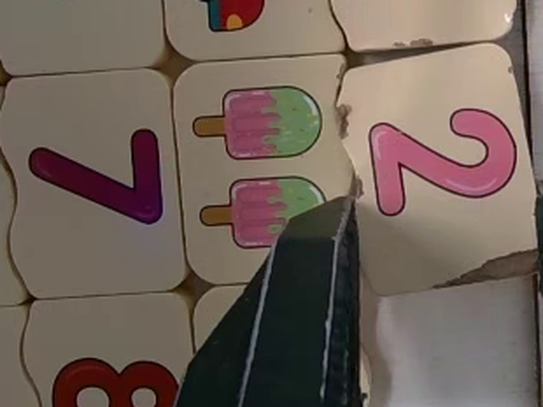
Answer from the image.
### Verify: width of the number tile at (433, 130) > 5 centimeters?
no

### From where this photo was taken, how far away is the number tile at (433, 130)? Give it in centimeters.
10.7 centimeters

